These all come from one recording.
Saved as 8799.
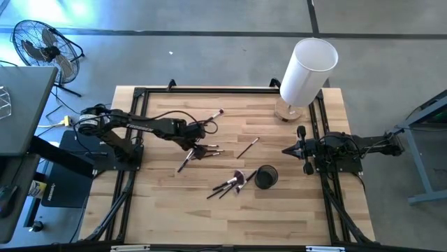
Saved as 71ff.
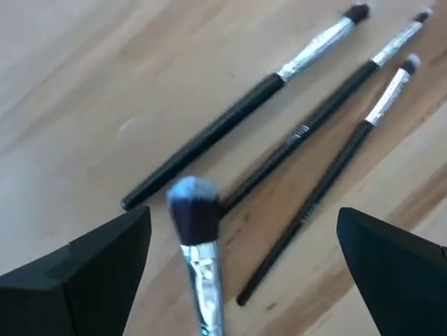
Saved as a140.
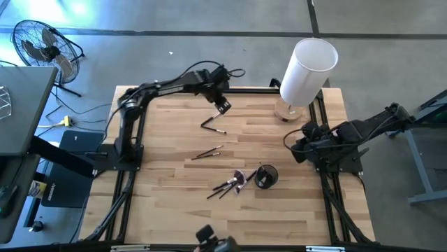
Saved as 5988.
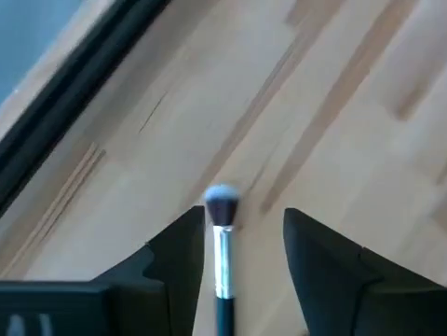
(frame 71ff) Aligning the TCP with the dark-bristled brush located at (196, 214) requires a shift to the left.
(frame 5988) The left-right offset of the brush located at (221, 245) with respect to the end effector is 1cm left.
